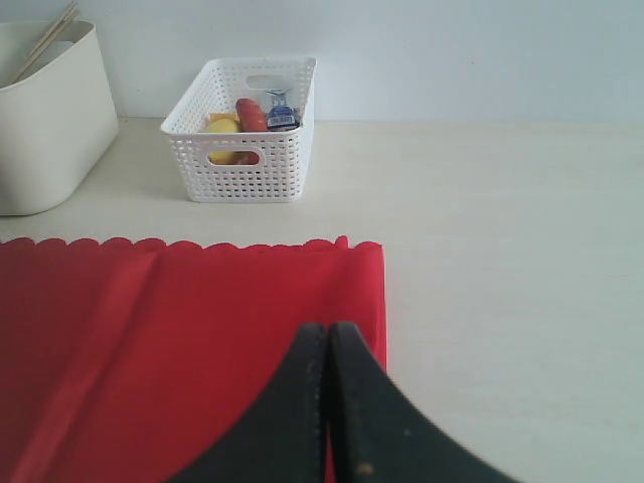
The range from the camera to pixel (311, 245) is 472 mm.
Pixel (480, 305) lies at roughly 414 mm from the camera.
The depth of pixel (621, 251) is 458 mm.
The range from the camera to pixel (635, 296) is 414 mm.
The estimated distance from pixel (318, 317) to pixel (311, 245) is 121 mm.
Seen from the camera, pixel (251, 20) lies at a depth of 624 mm.
